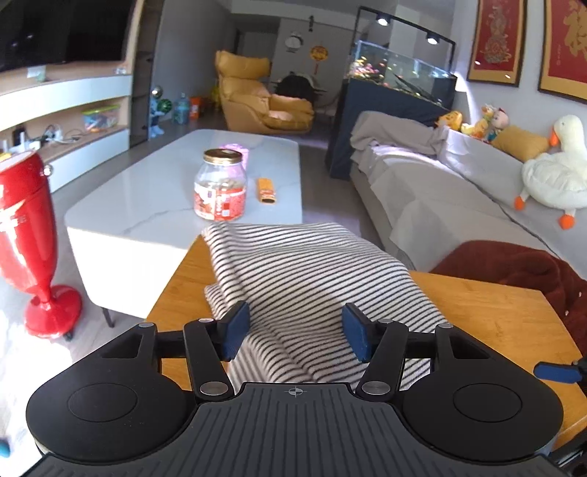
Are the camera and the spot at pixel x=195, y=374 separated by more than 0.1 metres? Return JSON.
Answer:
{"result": false}
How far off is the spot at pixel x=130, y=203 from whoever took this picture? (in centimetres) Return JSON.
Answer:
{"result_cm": 57.6}
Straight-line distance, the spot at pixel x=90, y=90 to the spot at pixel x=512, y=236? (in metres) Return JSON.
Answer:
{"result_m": 2.632}
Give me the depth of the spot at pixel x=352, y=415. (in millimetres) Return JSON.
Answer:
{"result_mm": 51}
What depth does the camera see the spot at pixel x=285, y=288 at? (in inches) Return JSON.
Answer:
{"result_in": 5.9}
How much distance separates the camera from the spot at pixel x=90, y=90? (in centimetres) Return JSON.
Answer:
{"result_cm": 137.8}
